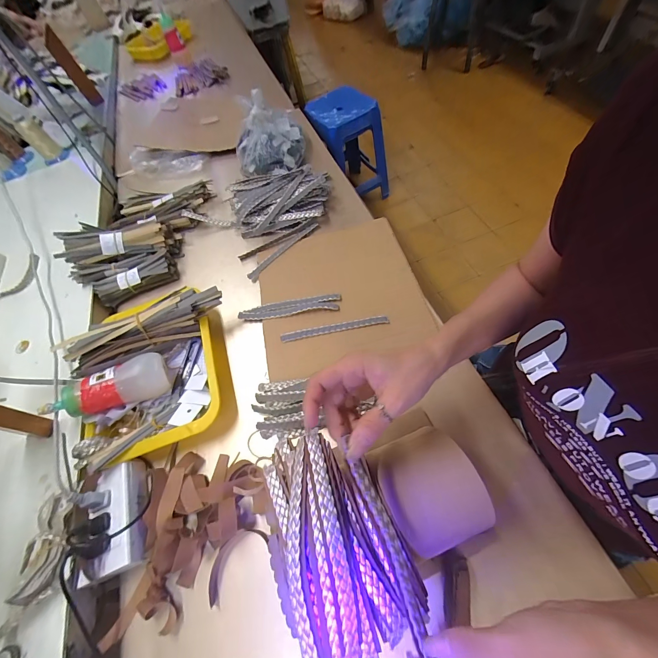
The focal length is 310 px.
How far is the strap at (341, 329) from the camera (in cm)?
49.5
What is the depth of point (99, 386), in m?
0.416
